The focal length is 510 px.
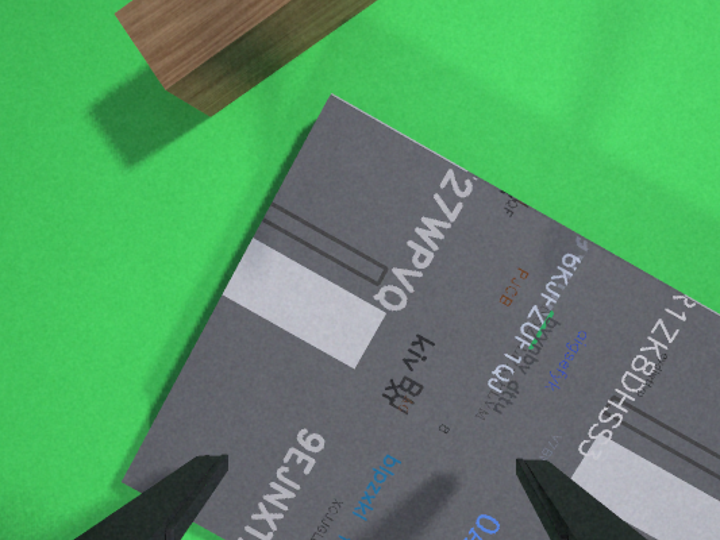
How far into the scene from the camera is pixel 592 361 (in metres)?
0.17

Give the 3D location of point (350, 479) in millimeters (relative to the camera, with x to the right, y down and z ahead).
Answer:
(-3, 74, 179)

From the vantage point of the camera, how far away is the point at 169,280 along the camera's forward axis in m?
0.20

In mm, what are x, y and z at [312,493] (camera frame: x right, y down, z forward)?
(-17, 79, 180)

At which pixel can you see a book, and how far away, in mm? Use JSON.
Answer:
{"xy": [465, 371], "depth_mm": 173}

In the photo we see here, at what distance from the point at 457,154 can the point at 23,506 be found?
0.716 ft

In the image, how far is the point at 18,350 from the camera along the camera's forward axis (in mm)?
202

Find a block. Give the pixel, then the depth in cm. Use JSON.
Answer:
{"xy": [247, 14], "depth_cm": 14.9}

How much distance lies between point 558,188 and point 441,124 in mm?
49

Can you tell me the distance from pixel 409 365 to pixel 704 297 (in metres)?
0.11

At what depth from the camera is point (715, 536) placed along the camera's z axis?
0.17 metres

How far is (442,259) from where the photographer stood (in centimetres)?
17.0

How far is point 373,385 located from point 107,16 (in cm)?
16.5

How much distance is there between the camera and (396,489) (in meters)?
0.18

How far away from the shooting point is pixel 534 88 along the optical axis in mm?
180

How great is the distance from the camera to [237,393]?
0.18 meters
